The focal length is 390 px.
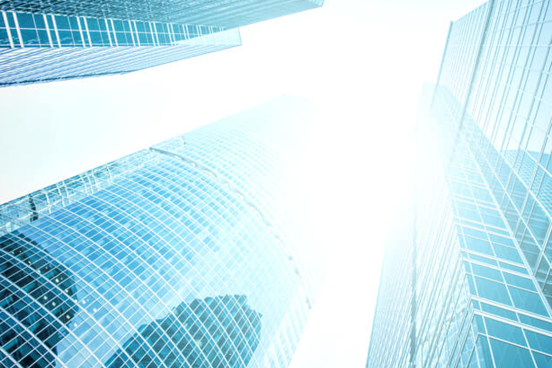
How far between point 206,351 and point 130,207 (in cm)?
3083

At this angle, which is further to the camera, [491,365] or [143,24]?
[143,24]

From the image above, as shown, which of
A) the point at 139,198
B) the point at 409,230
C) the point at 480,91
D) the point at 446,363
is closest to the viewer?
the point at 446,363

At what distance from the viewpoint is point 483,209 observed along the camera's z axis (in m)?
32.6

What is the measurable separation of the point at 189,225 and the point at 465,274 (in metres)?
64.2

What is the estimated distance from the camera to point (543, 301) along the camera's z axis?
21.5 m

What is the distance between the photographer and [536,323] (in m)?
20.1

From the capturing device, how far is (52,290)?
56.0 m

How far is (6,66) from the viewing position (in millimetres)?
66007

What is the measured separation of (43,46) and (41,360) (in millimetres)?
39696

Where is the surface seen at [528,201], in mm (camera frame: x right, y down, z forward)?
(16244, 1010, 24101)

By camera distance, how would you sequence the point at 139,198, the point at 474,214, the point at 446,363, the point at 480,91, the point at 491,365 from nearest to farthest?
the point at 491,365 → the point at 446,363 → the point at 474,214 → the point at 480,91 → the point at 139,198

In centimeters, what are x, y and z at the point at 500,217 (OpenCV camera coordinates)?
(1805, 258, 3035)

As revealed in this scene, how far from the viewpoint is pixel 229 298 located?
77.0 m

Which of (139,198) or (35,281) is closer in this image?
(35,281)

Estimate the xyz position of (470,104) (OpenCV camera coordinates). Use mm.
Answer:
(24325, -10065, 45847)

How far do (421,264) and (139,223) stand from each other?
51.1 meters

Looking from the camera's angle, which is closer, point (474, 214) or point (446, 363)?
point (446, 363)

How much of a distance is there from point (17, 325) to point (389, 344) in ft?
167

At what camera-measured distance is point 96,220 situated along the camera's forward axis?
236ft

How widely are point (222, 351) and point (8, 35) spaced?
56800 millimetres

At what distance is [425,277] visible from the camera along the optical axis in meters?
42.4

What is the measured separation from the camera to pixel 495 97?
34.9 m
